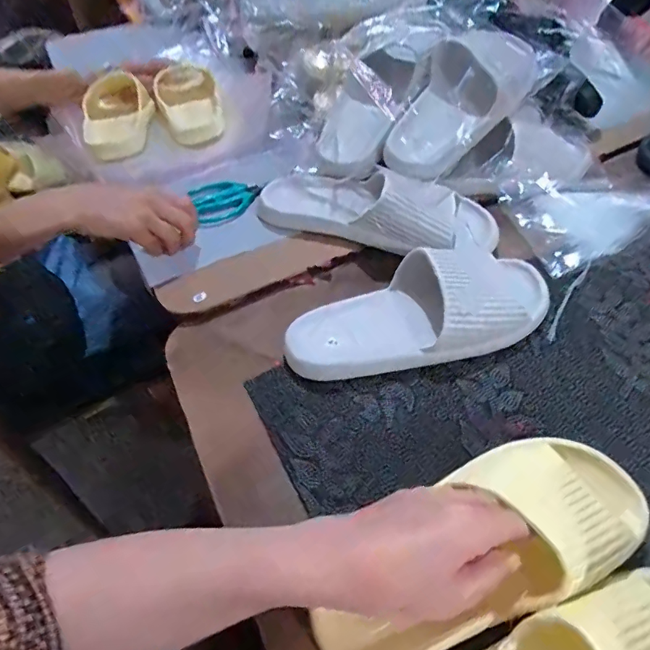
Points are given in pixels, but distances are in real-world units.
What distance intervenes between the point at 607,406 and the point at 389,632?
0.272 meters

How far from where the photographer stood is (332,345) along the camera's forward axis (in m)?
0.464

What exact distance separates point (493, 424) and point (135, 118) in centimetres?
66.4

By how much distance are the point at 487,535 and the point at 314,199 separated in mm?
459

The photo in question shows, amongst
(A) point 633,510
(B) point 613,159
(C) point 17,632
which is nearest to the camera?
(C) point 17,632

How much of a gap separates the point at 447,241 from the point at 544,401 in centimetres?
20.9

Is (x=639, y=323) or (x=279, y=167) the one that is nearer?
(x=639, y=323)

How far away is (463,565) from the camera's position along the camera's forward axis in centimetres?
26.9

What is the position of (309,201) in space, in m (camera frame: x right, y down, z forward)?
(-0.020, -0.160, 0.619)

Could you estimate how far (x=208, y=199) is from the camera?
0.627m

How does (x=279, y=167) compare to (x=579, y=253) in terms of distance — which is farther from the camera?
(x=279, y=167)

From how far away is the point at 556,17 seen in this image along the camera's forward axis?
72.5cm

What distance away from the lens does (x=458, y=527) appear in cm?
26.8

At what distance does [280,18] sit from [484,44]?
0.289m

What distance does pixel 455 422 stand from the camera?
420 mm

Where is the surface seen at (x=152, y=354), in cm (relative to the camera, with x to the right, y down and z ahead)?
(-30.4, 5.2, 84.7)

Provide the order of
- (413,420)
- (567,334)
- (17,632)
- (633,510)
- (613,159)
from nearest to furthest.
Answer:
1. (17,632)
2. (633,510)
3. (413,420)
4. (567,334)
5. (613,159)

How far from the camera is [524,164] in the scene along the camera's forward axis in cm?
59.9

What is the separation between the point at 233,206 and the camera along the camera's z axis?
0.641m

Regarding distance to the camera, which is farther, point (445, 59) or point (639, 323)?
point (445, 59)

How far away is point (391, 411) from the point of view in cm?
43.0

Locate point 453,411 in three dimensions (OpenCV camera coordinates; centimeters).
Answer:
(11.4, 7.7, 42.7)

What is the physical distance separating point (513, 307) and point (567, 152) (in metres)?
0.298
